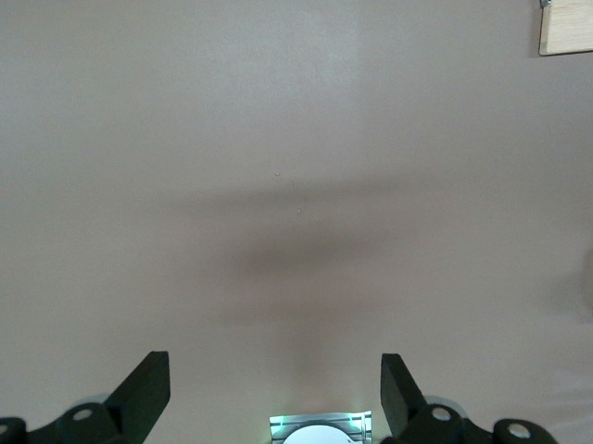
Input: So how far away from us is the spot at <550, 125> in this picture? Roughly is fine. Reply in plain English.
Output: Estimated at 531 mm.
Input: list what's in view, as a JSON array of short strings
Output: ["two black gripper fingers", "pale wooden piece", "silver-edged object with a white rounded part", "plain greyish surface"]
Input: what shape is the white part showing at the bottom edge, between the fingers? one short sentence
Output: It's rounded, like the top of a disc or dome.
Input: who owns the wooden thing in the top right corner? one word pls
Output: Unknown
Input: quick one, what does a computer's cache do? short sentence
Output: It keeps recently or often used data close by so it can be fetched faster.
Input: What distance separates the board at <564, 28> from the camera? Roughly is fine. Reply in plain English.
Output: Estimated at 493 mm.
